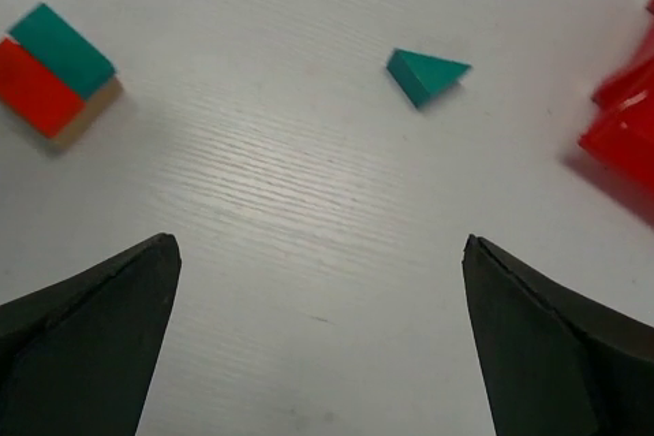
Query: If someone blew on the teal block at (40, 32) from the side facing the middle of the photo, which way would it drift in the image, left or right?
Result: left
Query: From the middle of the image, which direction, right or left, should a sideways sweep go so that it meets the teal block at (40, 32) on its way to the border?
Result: left
